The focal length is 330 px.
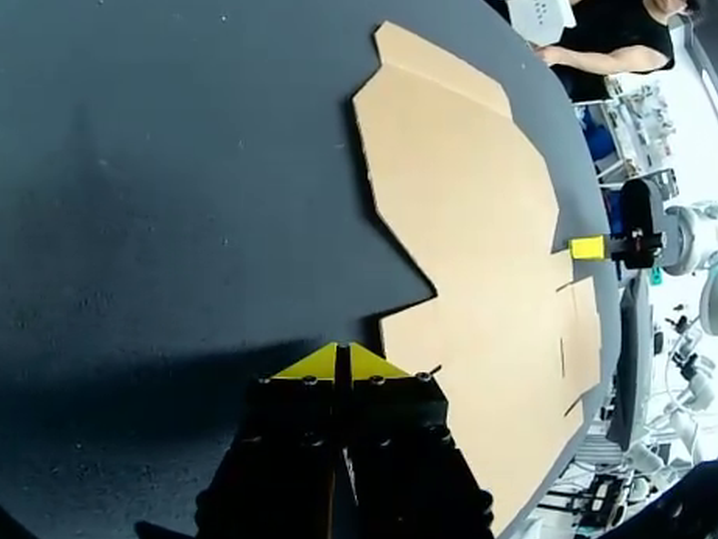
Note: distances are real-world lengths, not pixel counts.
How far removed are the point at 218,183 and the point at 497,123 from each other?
0.814 feet

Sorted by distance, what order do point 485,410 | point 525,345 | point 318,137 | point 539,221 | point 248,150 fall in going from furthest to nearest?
1. point 539,221
2. point 525,345
3. point 485,410
4. point 318,137
5. point 248,150

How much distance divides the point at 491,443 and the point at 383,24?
289mm

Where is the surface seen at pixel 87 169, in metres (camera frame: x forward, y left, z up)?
(0.075, 0.087, 0.029)

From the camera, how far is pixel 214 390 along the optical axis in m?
0.095

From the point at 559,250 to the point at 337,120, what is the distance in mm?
281

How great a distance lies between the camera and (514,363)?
211mm

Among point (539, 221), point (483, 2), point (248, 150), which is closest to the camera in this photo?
point (248, 150)

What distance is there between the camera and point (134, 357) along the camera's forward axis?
8.1cm

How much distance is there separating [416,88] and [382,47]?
3.4cm

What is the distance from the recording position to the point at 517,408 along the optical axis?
0.689ft

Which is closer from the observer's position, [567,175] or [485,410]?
[485,410]

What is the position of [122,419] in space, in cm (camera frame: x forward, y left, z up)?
(7.4, 7.1, -5.0)

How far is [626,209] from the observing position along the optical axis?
31.4 centimetres

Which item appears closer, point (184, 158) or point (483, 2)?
point (184, 158)

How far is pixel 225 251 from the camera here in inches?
4.09

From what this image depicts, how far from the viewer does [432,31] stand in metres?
0.220

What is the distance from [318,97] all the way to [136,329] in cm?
12.3

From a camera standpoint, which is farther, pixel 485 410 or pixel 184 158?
pixel 485 410

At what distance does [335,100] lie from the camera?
0.468 feet

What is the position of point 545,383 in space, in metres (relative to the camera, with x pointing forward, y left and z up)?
(0.246, -0.164, -0.106)

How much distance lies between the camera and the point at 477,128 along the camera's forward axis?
8.84 inches
